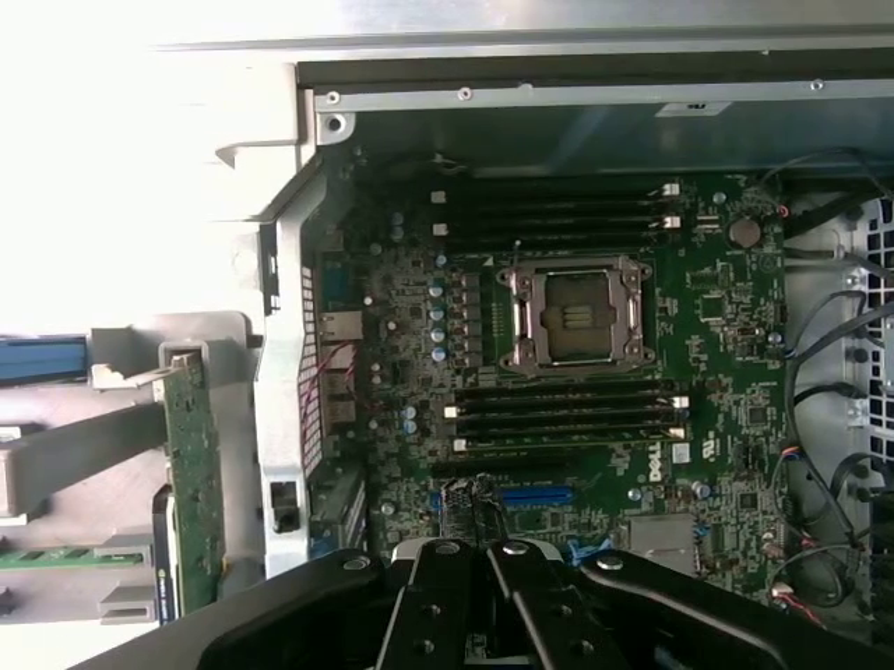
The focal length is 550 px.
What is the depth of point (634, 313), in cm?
35.8
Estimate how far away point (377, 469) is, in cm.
36.1
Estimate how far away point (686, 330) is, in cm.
36.4
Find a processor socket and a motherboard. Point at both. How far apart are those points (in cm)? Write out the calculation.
Processor socket: at (576, 306), depth ≈ 35.8 cm
Motherboard: at (566, 341), depth ≈ 35.8 cm
Gap across the image ≈ 2.4 cm
Depth gap = 35.8 − 35.8 = 0.0 cm
Straight-line distance = √(gap across the image² + depth gap²) = √(2.4² + 0.0²) = 2.4 cm
